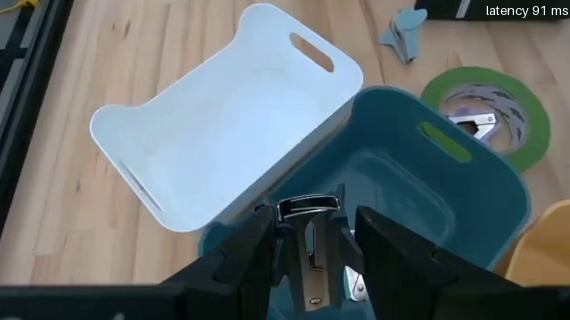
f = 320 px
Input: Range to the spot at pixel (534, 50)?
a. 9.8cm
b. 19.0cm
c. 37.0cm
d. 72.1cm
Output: c.
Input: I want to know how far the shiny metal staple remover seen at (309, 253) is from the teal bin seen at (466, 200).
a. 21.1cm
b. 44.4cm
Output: a.
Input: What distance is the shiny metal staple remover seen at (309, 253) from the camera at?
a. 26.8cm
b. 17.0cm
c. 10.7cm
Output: c.
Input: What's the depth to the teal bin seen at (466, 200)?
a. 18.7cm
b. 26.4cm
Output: b.
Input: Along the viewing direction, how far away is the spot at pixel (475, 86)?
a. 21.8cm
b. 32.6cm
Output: b.
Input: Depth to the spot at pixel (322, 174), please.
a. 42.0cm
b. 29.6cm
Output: b.
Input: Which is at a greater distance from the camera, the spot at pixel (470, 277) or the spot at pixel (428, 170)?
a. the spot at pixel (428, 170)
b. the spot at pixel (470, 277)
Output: a.
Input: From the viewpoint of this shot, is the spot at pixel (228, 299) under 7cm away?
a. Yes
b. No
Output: a.
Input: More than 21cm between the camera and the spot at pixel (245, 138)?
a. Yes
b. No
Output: a.
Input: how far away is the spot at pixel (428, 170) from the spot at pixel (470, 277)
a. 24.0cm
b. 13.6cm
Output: a.
